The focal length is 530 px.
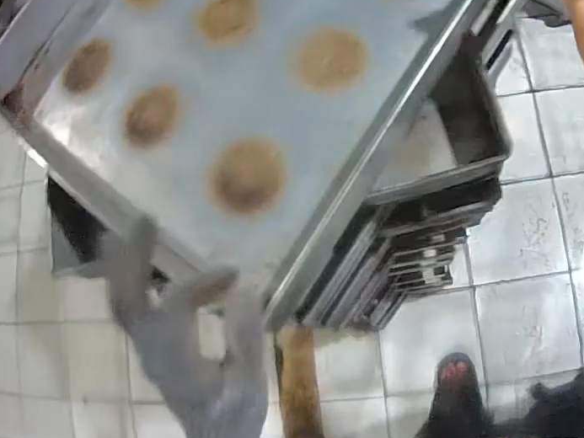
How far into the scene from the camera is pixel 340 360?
1542 mm

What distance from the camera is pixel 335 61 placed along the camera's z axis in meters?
0.44

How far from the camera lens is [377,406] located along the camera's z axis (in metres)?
1.50

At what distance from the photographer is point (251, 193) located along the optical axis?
1.414 ft

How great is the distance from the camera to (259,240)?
0.42 meters

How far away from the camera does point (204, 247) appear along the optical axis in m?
0.43

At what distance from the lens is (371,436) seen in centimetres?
150.1

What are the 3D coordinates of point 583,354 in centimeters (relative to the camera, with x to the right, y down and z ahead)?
(83.7, 41.3, 133.0)

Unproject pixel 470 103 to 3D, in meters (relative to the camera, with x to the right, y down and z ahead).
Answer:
(0.161, -0.106, 0.453)

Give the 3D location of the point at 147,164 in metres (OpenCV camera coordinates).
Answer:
(-0.136, -0.048, 0.475)

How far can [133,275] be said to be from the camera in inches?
13.87

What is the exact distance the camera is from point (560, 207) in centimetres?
141.9

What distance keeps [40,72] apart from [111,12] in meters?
0.11

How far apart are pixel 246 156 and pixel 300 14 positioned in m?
0.15
